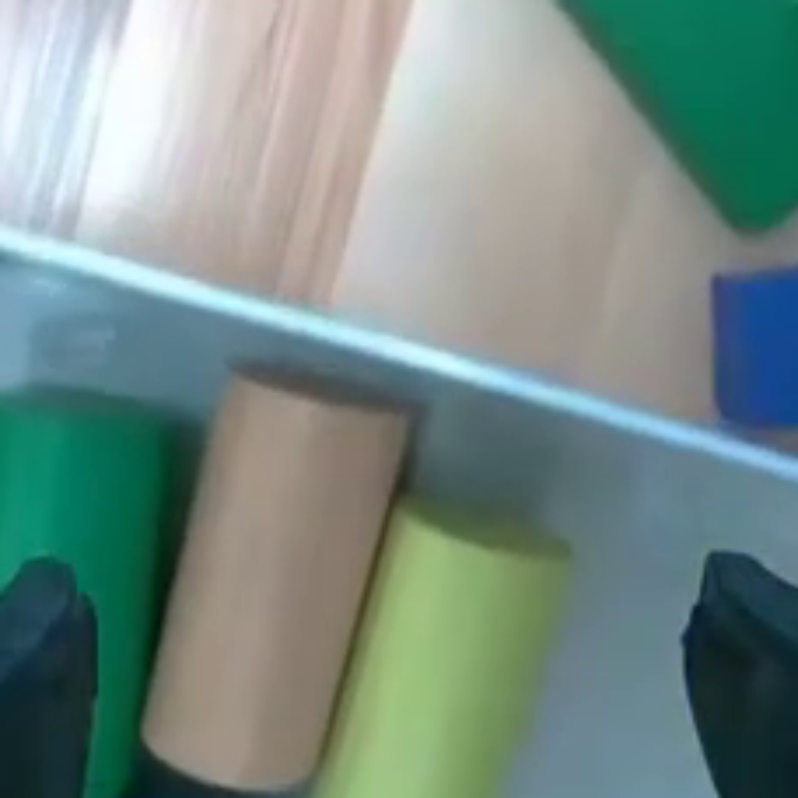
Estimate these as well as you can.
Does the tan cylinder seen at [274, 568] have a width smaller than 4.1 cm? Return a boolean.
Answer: true
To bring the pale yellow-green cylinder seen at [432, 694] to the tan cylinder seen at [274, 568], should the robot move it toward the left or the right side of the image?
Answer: left
